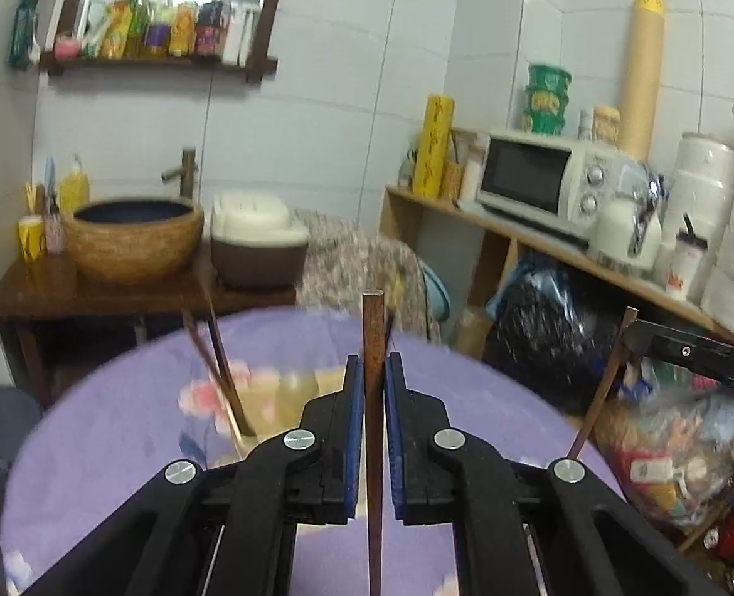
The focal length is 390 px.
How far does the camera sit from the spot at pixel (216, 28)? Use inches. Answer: Approximately 32.5 inches.
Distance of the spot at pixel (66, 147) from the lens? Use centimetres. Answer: About 83.9 centimetres from the camera.
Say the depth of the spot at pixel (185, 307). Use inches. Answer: About 30.5 inches.
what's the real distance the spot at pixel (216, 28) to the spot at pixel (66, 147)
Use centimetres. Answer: ~58.2 centimetres
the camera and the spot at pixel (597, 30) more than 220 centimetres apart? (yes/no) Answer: no
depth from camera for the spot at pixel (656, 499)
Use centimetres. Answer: I'd say 51.0 centimetres.
